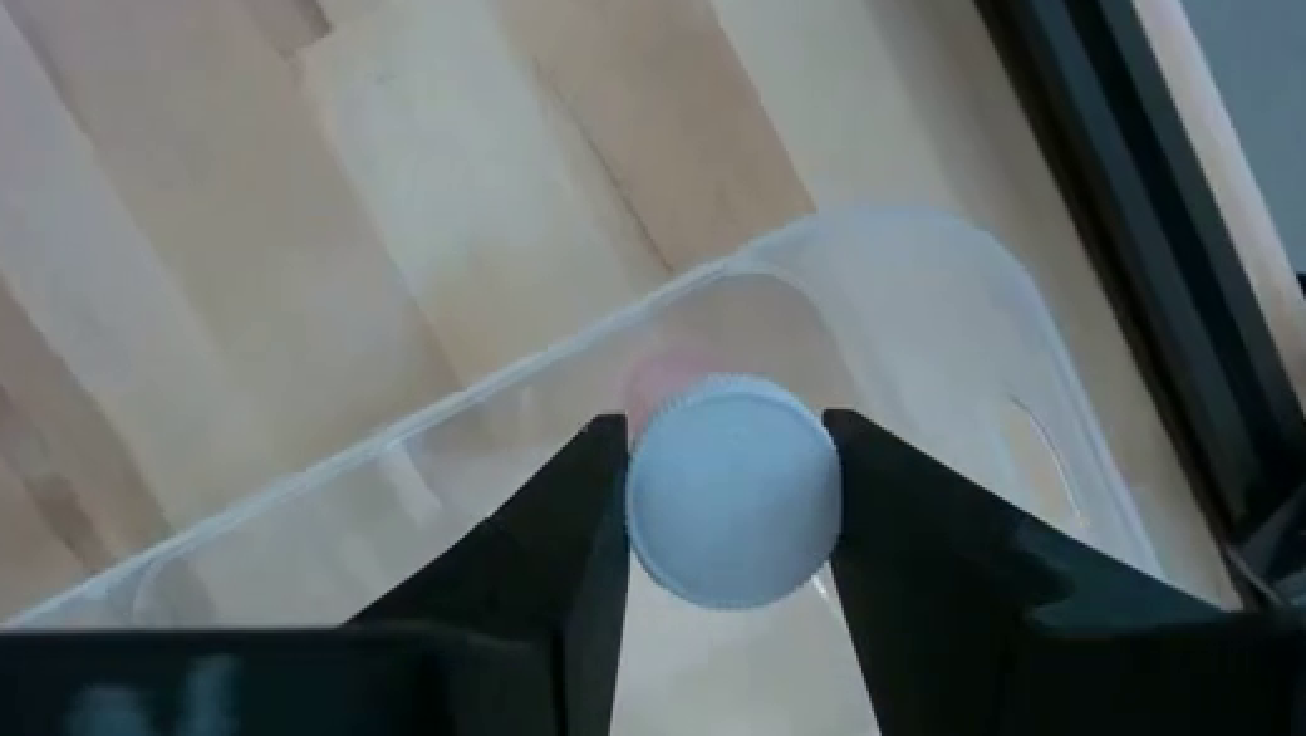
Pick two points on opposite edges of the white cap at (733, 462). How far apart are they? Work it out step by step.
Physical span ≈ 2.7 cm
Edges: (733, 373), (733, 609)
Span in the image = 609 − 373 = 236 px
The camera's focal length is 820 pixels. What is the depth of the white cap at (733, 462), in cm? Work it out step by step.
Depth = focal length × physical span / span in the image = 820 × 2.7 / 236 = 9.4 cm
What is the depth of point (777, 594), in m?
0.093
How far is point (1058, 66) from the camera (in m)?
0.171
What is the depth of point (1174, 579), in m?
0.199
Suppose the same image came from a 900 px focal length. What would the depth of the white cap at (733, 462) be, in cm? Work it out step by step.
Depth = focal length × physical span / span in the image = 900 × 2.7 / 236 = 10.3 cm
